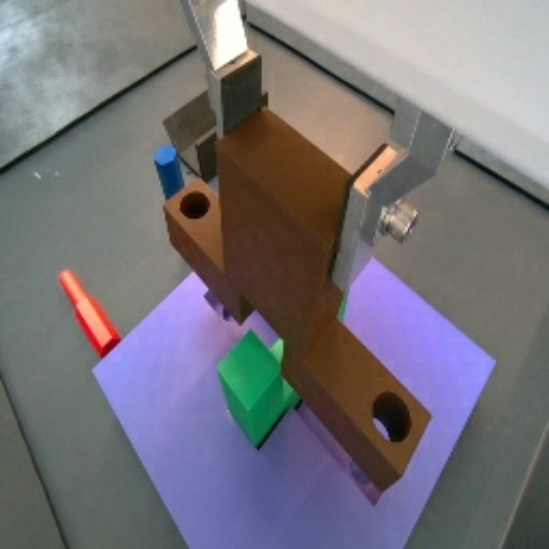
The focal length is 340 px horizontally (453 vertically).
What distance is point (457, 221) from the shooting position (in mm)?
399

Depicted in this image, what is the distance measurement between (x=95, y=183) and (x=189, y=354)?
292mm

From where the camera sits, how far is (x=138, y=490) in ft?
0.92

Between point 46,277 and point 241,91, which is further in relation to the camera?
point 46,277

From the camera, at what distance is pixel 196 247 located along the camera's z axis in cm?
22.0

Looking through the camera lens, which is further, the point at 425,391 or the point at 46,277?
the point at 46,277

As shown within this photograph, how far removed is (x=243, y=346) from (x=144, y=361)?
0.10 meters

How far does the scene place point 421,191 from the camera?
1.394ft

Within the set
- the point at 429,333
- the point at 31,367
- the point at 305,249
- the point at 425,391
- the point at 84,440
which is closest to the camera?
the point at 305,249

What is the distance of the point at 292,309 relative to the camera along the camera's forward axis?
0.535 feet

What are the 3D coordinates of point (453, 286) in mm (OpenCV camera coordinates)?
(199, 8, 359)

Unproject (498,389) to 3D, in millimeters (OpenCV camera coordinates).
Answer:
(212, 78, 306)

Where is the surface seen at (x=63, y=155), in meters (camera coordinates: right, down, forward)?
(-0.303, -0.135, 0.491)

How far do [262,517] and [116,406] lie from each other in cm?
12.8

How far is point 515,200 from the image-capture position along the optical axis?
41.0cm

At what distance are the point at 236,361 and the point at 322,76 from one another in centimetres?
46.0

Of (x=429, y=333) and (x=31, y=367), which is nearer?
(x=429, y=333)

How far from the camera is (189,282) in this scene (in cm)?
31.0

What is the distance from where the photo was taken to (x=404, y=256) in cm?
38.0

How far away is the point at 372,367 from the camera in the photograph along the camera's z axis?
0.18 meters

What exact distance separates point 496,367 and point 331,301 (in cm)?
24.4

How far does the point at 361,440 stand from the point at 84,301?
11.74 inches

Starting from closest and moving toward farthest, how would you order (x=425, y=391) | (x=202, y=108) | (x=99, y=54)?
(x=425, y=391) < (x=202, y=108) < (x=99, y=54)
